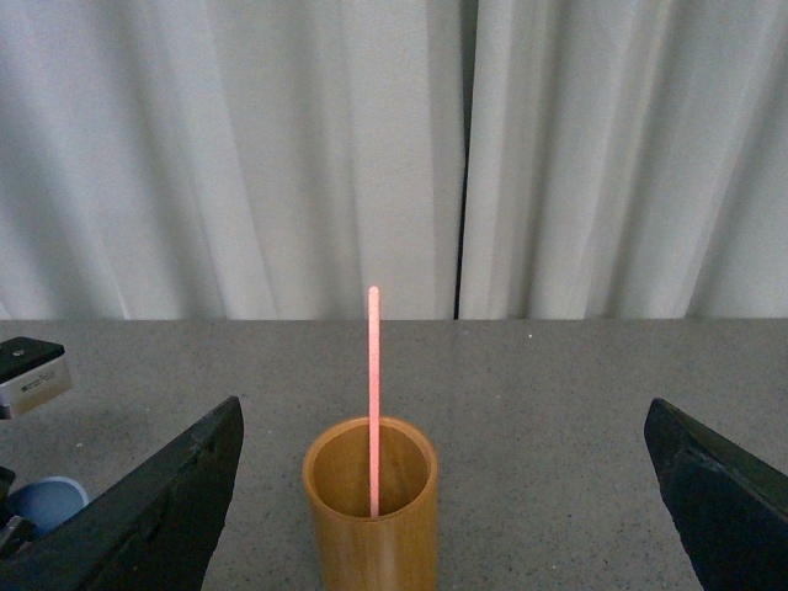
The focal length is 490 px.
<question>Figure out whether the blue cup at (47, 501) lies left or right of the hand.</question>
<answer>left</answer>
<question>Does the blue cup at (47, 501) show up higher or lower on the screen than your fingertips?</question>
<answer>lower</answer>
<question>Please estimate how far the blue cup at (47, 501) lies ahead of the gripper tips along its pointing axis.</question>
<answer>approx. 13.0 centimetres</answer>
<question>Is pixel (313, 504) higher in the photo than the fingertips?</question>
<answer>no</answer>
